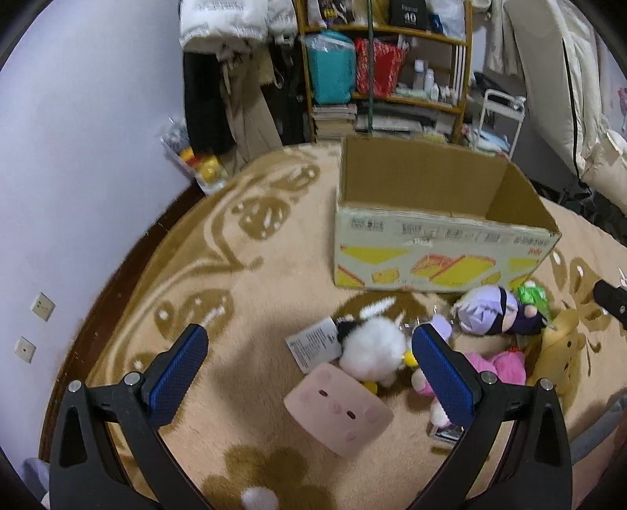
[request] How far back from the lens is the pink block-shaped plush near column 336, row 408 in mm? Digits only.
[reply] 142
[request] The white fluffy toy near column 372, row 348 is how far from the camera in mm? Digits only.
[reply] 180
[request] How much further away from here is the beige carpet near column 255, row 306 than the open cardboard box near column 438, row 219 in mm? Digits only.
[reply] 101
[request] does the purple-haired doll near column 489, row 314 exceed 100 mm in distance from the camera
[reply] Yes.
[request] Which is closer to the camera if you compare the paper tag near column 313, row 345 and the spot at column 265, row 183?
[reply] paper tag near column 313, row 345
